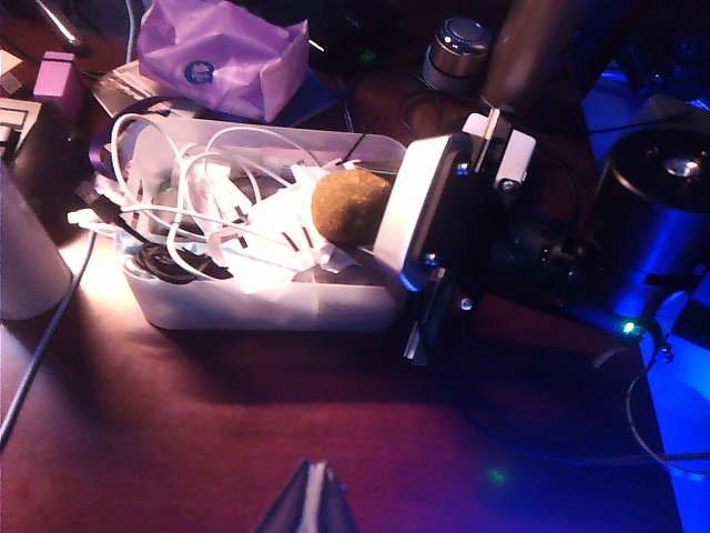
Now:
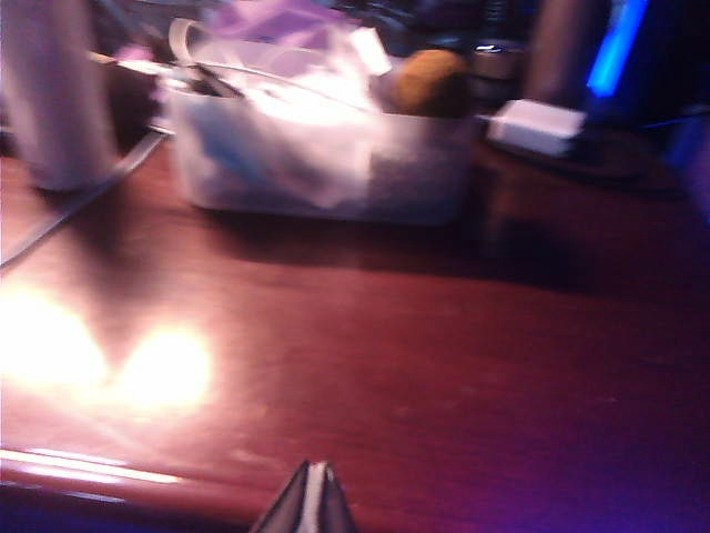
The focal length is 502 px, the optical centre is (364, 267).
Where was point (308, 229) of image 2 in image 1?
[265, 348]
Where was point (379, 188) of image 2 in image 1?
[328, 316]
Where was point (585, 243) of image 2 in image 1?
[505, 340]
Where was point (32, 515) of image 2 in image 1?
out of view
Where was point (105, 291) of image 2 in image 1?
[96, 463]
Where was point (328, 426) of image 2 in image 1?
out of view
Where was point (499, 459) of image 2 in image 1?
out of view
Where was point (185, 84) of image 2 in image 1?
[134, 256]
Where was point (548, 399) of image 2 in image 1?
out of view
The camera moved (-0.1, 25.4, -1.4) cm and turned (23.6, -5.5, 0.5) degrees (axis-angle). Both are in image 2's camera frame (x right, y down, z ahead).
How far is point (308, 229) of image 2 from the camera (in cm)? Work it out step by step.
In image 1: (265, 348)
Lens distortion: small
Corrected for the turn = (265, 348) rotated by (-23.6, 5.5, -0.5) degrees = (304, 588)
Shift in y = 588 - 229 = 359 px
Pixels from centre = 588 - 267 = 321 px
Depth = (focal length * move down - pixels from centre * move ahead) / shift = (502 * 25.4 - 321 * (-1.4)) / 359 = (12750.8 - (-449.4)) / 359 = 13200.2 / 359 = 36.8 cm
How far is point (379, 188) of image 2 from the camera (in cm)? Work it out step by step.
In image 1: (328, 316)
Lens distortion: small
Corrected for the turn = (328, 316) rotated by (-23.6, 5.5, -0.5) degrees = (377, 547)
Shift in y = 547 - 188 = 359 px
Pixels from centre = 547 - 267 = 280 px
Depth = (focal length * move down - pixels from centre * move ahead) / shift = (502 * 25.4 - 280 * (-1.4)) / 359 = (12750.8 - (-392)) / 359 = 13142.8 / 359 = 36.6 cm
